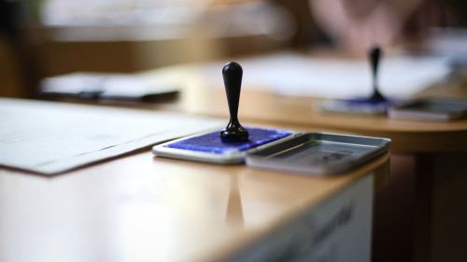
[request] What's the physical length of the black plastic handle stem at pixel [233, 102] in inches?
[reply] Approx. 2.6 inches
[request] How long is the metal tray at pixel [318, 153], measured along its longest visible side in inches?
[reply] Approx. 4.5 inches
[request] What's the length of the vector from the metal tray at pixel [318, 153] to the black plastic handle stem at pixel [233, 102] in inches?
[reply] Approx. 3.4 inches
